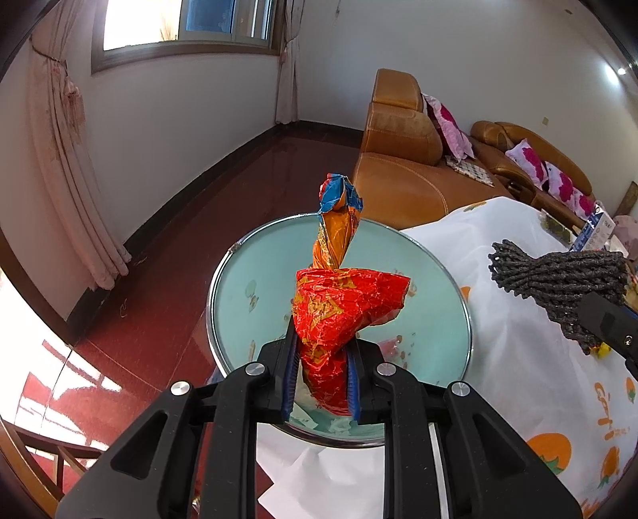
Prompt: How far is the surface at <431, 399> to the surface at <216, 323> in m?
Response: ~0.141 metres

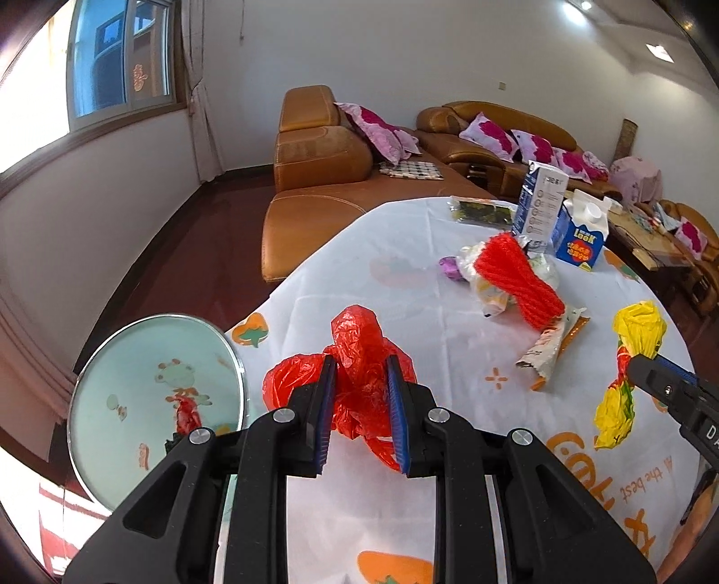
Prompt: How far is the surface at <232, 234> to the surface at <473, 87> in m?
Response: ~2.621 metres

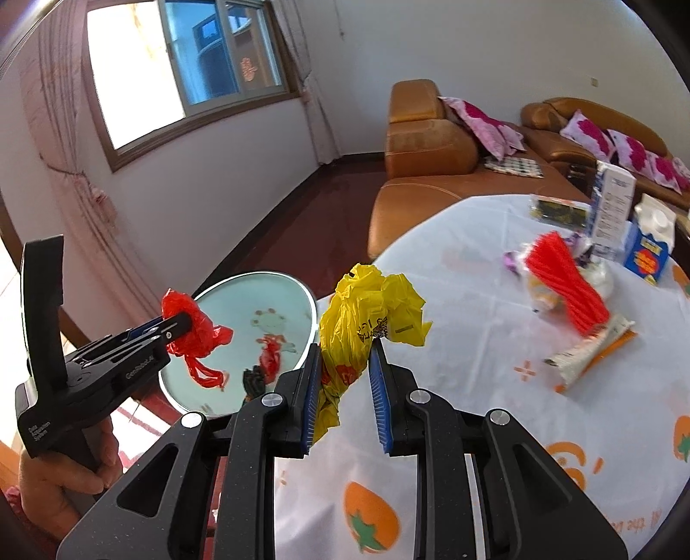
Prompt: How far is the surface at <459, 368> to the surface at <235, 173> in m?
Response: ~1.638 metres

